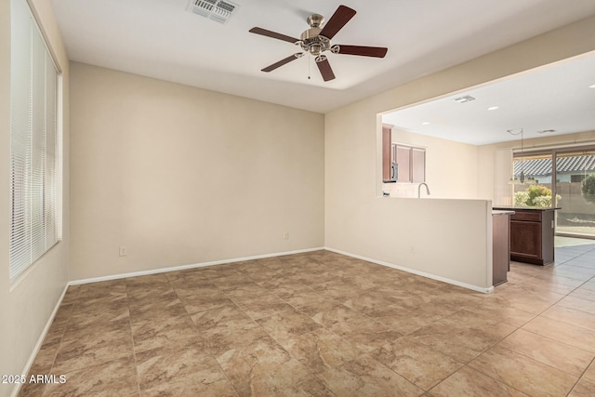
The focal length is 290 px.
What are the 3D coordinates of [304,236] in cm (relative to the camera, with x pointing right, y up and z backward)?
(14, -74, -557)

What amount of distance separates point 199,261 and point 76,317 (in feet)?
6.10

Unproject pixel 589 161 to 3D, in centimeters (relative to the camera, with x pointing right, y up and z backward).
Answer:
(728, 93, -711)

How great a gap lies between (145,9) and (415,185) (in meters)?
6.60

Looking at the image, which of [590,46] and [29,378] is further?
[590,46]

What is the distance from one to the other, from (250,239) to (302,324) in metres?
2.58

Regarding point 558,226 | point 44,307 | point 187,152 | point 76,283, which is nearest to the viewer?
point 44,307

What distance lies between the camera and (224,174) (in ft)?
15.3

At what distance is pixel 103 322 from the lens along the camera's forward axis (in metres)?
2.57

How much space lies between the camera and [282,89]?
4.50 meters

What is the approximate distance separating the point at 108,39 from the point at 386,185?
18.3 feet

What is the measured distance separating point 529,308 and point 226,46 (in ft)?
13.8

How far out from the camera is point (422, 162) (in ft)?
24.5

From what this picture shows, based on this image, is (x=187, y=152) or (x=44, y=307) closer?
(x=44, y=307)

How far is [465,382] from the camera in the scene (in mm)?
1759

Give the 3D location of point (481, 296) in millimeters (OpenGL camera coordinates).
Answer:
(2081, -1106, -3238)

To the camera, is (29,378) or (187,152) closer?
(29,378)

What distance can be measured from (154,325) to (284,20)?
119 inches

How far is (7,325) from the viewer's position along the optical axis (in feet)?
5.02

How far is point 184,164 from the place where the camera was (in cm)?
429

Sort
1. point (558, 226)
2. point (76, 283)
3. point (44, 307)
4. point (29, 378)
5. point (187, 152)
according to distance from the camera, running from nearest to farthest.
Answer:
point (29, 378)
point (44, 307)
point (76, 283)
point (187, 152)
point (558, 226)

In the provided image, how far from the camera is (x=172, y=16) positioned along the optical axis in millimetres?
2660

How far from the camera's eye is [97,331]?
94.6 inches
